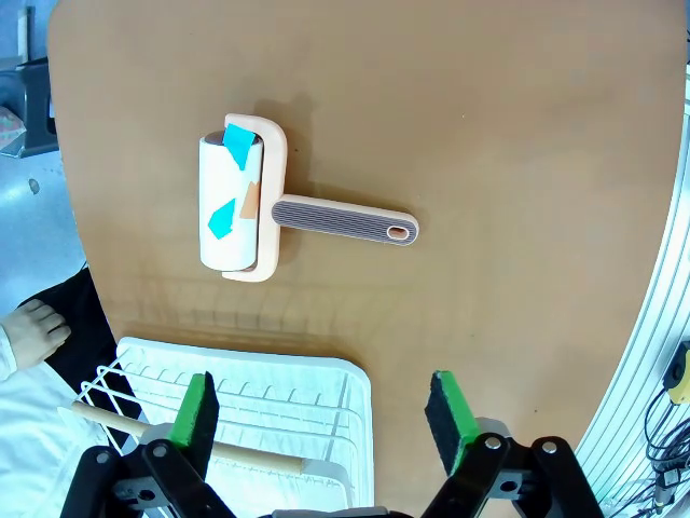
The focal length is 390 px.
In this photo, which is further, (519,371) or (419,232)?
(519,371)

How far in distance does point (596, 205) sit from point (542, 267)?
0.072 meters

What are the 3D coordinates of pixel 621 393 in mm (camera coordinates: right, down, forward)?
(383, 176, 425)

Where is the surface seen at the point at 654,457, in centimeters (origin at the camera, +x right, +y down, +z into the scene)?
(55.1, 33.9, 47.2)

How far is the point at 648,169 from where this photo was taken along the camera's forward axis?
0.248 m

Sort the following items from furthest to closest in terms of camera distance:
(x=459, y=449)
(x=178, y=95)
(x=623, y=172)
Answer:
1. (x=178, y=95)
2. (x=623, y=172)
3. (x=459, y=449)

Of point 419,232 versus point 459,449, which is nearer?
point 459,449

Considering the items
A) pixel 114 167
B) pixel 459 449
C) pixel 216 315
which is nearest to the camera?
pixel 459 449

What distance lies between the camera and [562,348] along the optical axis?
345 mm

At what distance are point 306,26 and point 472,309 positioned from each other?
27.8 cm

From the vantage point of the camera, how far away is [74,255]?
1.367m

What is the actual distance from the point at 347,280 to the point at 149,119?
0.784 ft

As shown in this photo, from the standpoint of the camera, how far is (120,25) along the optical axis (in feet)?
0.879

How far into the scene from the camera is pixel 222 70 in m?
0.280

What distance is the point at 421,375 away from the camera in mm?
393

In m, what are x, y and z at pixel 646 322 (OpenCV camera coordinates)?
(0.361, 0.067, 0.366)

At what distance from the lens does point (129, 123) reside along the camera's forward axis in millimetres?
316

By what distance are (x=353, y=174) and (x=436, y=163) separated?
0.217 ft

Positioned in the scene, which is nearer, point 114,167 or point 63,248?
point 114,167

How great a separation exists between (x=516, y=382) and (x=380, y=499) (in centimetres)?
32.1

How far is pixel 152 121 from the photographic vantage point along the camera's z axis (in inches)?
12.25

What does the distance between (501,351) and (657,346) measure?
25.3cm

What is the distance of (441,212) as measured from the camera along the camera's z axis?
1.005 ft
